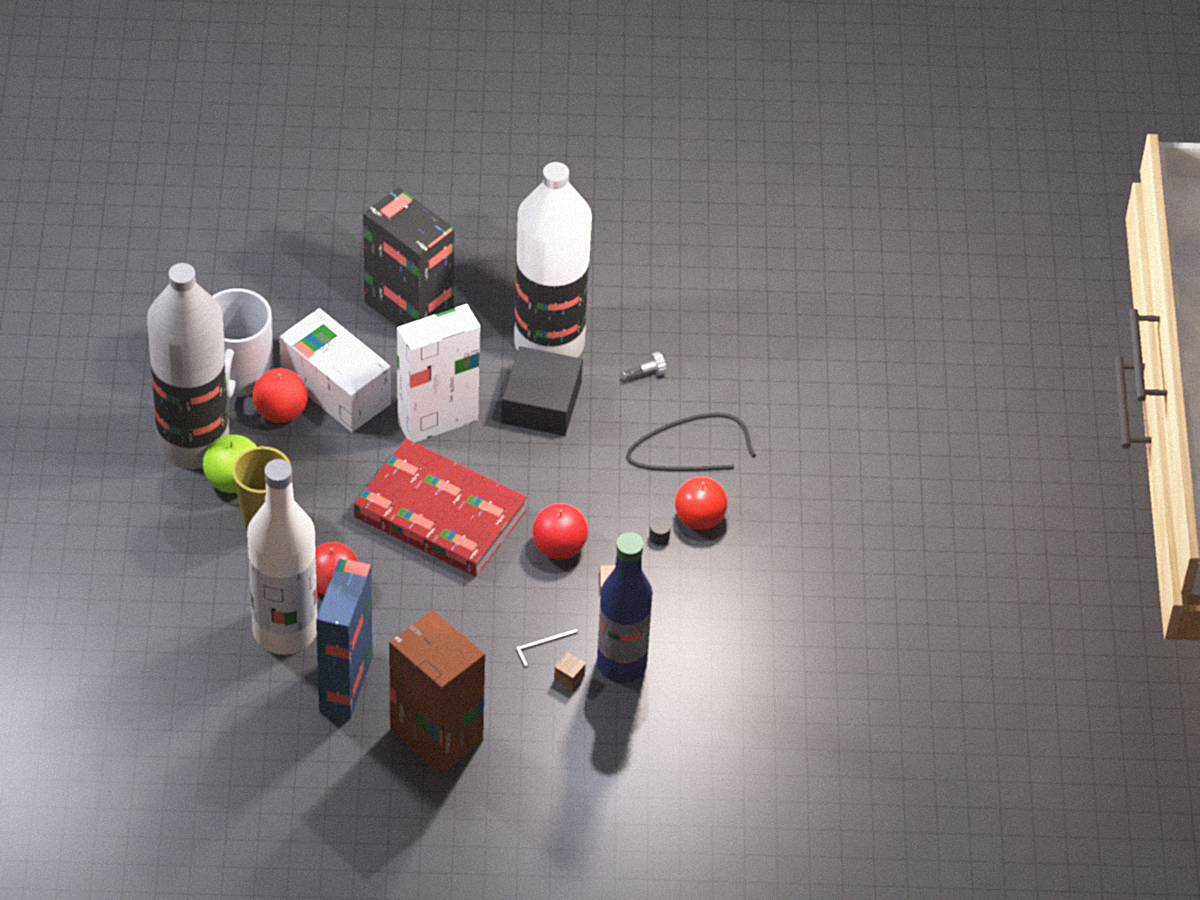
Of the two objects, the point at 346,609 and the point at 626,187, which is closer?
the point at 346,609

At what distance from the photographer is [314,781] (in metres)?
4.71

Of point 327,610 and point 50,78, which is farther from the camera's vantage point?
point 50,78

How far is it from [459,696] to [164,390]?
0.56 metres

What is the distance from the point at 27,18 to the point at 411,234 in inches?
29.70

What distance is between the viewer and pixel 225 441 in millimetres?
4933

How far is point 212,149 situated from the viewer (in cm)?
531.4

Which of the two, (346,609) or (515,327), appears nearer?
(346,609)

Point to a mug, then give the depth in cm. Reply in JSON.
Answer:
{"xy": [245, 339], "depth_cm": 498.1}

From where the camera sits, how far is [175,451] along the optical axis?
4966mm

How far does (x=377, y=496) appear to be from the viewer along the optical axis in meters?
4.93

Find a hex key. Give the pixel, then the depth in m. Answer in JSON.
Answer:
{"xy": [540, 642], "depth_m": 4.838}

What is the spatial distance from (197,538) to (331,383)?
10.00 inches

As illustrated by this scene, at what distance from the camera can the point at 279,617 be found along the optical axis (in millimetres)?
4762

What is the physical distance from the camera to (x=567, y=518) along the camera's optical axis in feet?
16.02

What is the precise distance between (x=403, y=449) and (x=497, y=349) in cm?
21.7

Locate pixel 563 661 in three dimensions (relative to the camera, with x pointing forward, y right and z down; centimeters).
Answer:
(479.4, -4.3, 24.7)

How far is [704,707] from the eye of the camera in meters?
4.79

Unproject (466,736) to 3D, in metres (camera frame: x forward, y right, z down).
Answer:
(4.711, -0.153, 0.328)
